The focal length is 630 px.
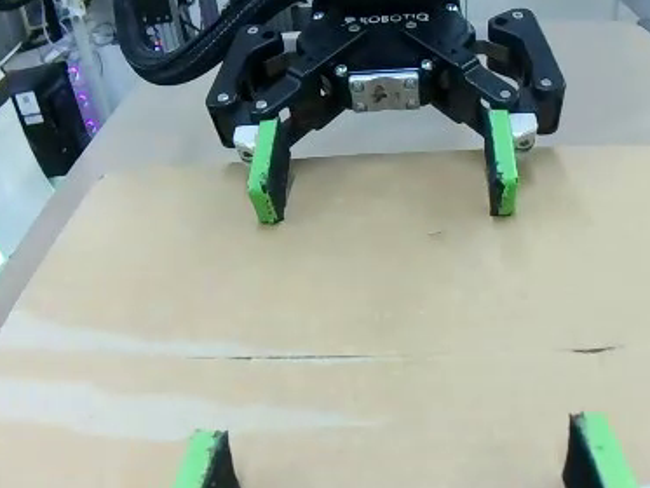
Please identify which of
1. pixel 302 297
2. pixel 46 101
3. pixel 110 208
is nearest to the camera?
pixel 302 297

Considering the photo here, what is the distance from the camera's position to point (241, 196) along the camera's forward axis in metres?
0.264

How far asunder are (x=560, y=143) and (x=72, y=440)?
1.372 ft

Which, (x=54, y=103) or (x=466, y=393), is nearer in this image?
(x=466, y=393)

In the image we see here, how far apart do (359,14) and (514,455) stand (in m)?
0.198

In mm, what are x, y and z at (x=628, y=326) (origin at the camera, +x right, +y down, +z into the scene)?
(95, 26, 182)

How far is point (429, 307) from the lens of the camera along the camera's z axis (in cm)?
20.0

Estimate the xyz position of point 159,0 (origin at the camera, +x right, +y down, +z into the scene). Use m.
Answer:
(-0.555, -0.800, 1.939)

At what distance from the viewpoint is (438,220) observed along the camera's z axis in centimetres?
23.5

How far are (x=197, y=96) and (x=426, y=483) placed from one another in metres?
0.537

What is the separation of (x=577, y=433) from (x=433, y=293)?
3.14 inches

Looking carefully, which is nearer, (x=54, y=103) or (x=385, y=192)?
(x=385, y=192)

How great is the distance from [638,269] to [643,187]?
2.05 inches

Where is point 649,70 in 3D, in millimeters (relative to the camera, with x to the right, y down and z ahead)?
(326, -179, 566)

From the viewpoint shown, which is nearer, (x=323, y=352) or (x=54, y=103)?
(x=323, y=352)

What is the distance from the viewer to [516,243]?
0.219 metres

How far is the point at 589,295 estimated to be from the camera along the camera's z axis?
194 mm

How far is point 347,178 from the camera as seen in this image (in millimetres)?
263

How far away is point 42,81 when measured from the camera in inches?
71.98

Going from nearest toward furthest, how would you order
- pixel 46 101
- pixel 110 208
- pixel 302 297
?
pixel 302 297, pixel 110 208, pixel 46 101

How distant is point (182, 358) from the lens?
19.8 centimetres

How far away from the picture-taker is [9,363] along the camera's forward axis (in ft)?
0.671
